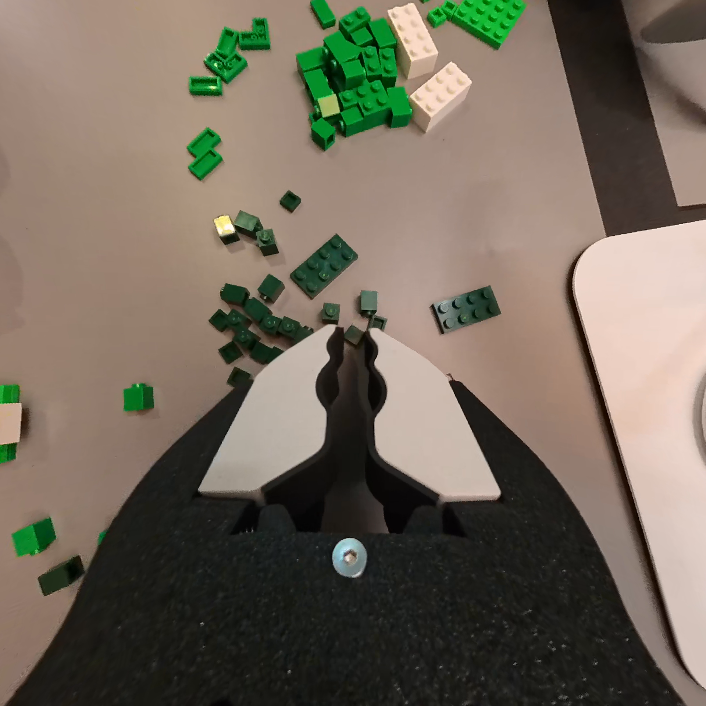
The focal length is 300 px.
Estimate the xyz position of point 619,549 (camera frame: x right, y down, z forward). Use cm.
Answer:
(12.9, 9.5, 14.4)

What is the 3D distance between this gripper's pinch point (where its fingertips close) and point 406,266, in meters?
0.045

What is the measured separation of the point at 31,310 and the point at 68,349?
0.083 feet

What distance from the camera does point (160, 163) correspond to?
14.9 cm

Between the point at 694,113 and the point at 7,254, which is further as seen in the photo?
the point at 694,113

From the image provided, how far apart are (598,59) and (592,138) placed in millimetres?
53

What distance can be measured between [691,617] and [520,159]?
0.790 feet

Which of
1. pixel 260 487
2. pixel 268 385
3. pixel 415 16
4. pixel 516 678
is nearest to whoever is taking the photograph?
pixel 516 678

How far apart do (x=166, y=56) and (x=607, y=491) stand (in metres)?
0.317

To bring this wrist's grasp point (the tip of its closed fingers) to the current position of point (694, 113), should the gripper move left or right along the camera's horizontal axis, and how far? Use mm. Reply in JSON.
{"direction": "right", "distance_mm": 204}

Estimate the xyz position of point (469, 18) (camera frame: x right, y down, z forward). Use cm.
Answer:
(6.6, -19.0, 16.8)

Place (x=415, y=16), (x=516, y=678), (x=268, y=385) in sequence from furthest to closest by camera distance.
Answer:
(x=415, y=16) → (x=268, y=385) → (x=516, y=678)

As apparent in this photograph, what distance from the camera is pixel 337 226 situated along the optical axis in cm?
15.2

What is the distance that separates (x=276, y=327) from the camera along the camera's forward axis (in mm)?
134

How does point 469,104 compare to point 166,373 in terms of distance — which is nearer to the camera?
point 166,373

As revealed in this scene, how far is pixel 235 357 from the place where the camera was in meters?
0.138

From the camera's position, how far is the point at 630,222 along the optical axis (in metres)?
0.165

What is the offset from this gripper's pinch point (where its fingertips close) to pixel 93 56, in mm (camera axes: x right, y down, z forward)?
(-133, -143, 9)

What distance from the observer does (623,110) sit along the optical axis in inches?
6.82

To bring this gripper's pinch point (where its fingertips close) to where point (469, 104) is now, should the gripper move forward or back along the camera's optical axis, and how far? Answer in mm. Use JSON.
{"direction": "forward", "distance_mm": 23}

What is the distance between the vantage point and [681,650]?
13.5 cm

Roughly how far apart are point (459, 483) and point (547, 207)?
0.168 meters

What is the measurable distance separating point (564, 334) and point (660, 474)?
8.1 cm

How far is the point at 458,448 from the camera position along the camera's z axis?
0.073 m

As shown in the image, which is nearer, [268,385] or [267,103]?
[268,385]

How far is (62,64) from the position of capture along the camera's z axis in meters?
0.151

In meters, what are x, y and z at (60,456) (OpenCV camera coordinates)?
(-0.128, 0.045, 0.130)
